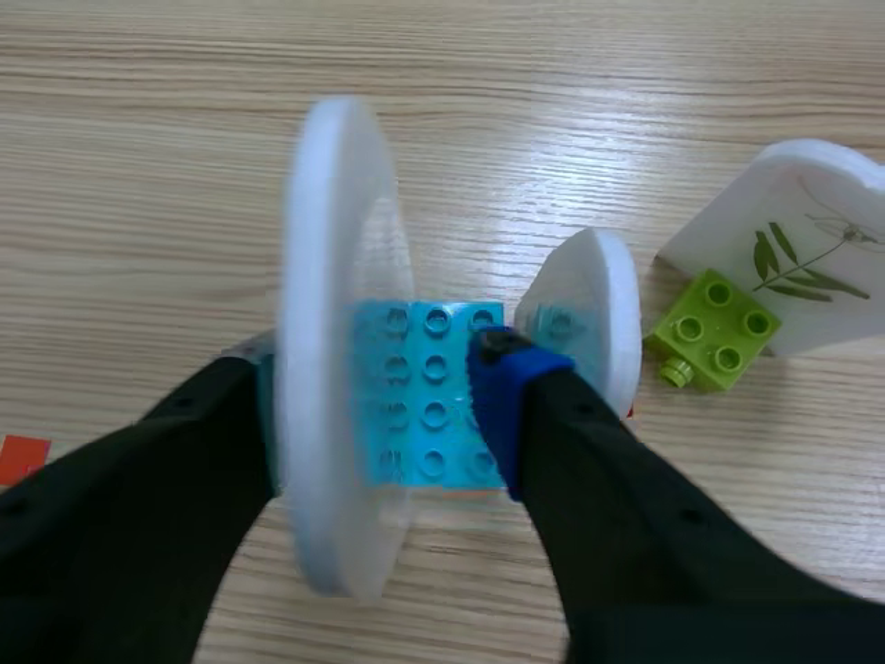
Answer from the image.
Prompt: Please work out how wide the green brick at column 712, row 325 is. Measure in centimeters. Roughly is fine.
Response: 3 centimeters, roughly.

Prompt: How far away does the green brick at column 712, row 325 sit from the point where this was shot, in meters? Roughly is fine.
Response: It's 0.19 meters away.

